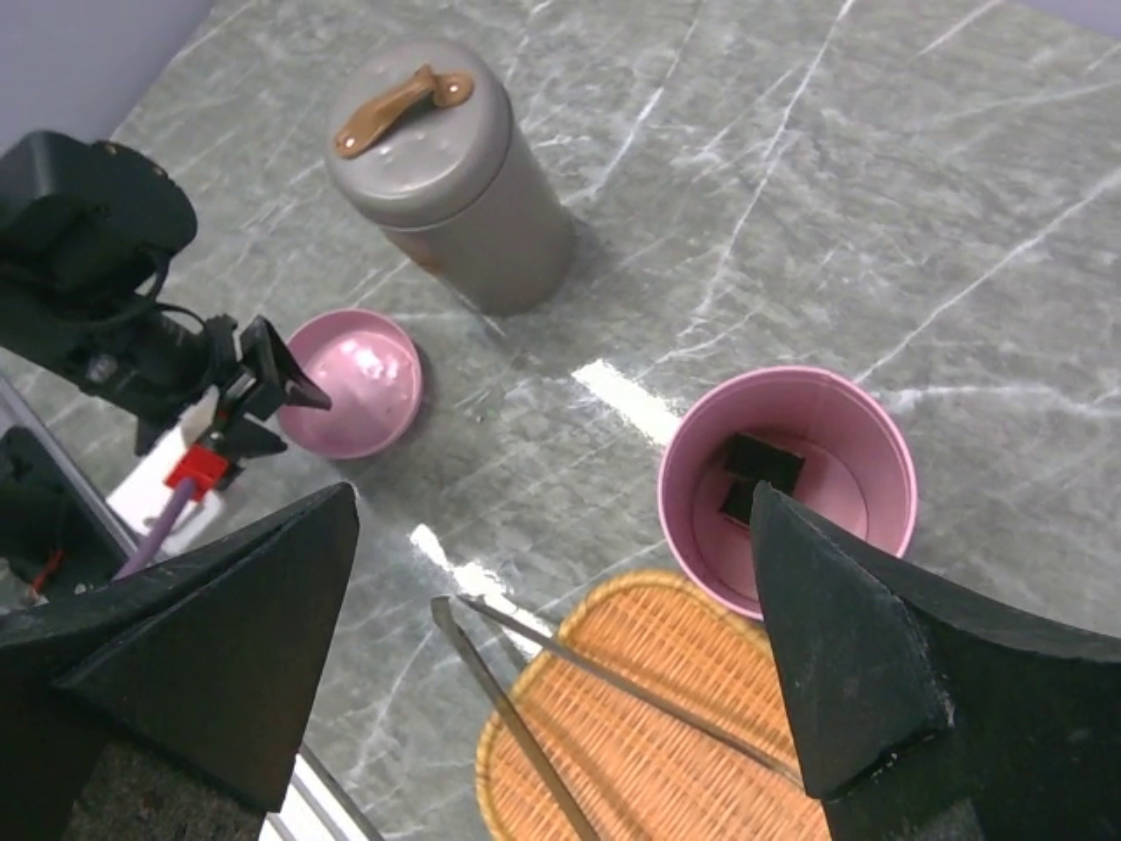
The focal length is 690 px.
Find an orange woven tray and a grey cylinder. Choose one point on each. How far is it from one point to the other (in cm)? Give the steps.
Orange woven tray: pixel (643, 775), depth ≈ 40.9 cm
Grey cylinder: pixel (449, 179), depth ≈ 36.0 cm
Difference in the image plane ≈ 35.5 cm
Depth difference = 40.9 − 36.0 = 4.9 cm
Straight-line distance = √(difference in the image plane² + depth difference²) = √(35.5² + 4.9²) = 35.8 cm
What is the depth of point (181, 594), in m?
0.087
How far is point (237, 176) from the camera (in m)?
0.619
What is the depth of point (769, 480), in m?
0.390
